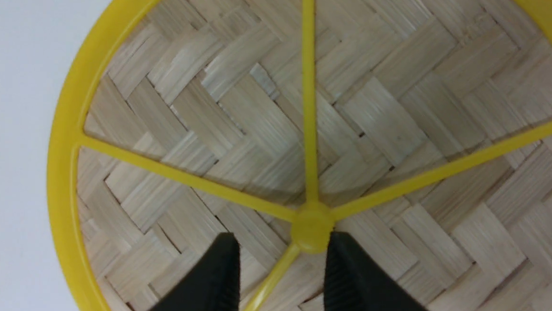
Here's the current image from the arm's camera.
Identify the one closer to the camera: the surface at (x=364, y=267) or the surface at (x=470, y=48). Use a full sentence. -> In the comparison between the surface at (x=364, y=267) and the surface at (x=470, y=48), the closer to the camera is the surface at (x=364, y=267).
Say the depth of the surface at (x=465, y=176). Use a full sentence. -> The surface at (x=465, y=176) lies at roughly 14.5 centimetres from the camera.
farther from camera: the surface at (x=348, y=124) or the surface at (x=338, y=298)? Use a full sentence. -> Between the surface at (x=348, y=124) and the surface at (x=338, y=298), the one lying at greater depth is the surface at (x=348, y=124).
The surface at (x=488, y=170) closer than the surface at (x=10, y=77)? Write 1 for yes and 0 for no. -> 1
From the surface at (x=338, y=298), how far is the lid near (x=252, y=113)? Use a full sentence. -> Taking depth into account, the surface at (x=338, y=298) and the lid near (x=252, y=113) are 7.7 centimetres apart.
